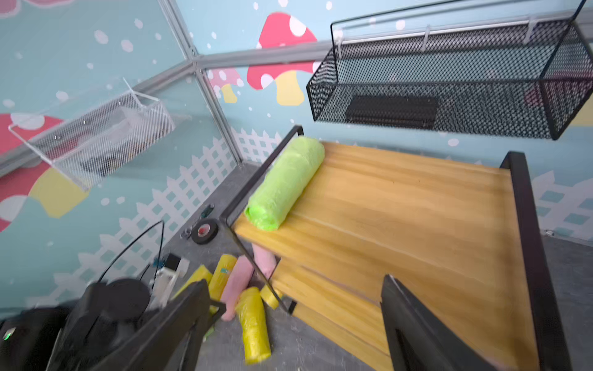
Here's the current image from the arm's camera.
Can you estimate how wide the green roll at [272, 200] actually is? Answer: 1.9 inches
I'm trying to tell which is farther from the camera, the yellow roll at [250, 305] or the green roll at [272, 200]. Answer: the yellow roll
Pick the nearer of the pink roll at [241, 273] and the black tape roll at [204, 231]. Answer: the pink roll
